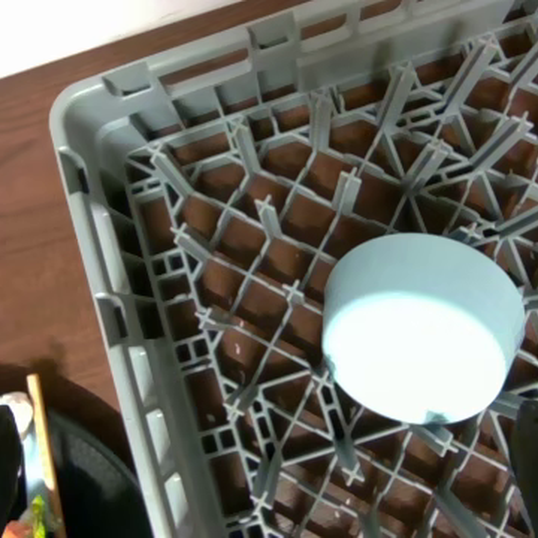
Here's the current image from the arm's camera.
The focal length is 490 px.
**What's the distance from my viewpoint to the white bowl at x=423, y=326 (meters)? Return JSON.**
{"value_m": 0.248}

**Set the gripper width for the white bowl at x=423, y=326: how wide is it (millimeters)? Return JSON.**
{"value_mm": 106}

